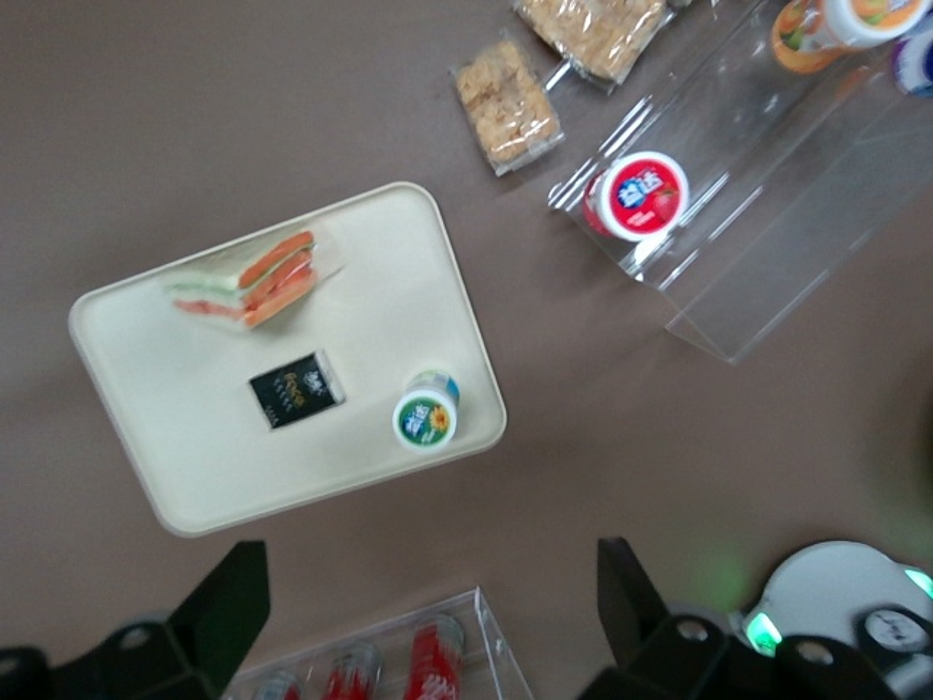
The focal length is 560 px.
Alignment to the tray at (389, 320), two components please: lateral and vertical. Answer in mm. Answer in JSON. Count left and up as positive.
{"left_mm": 72, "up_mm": 33}
Along the gripper's pointing direction, how far is the fingertip plane from the tray at (389, 320), in mm? Answer in JSON.
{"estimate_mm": 391}
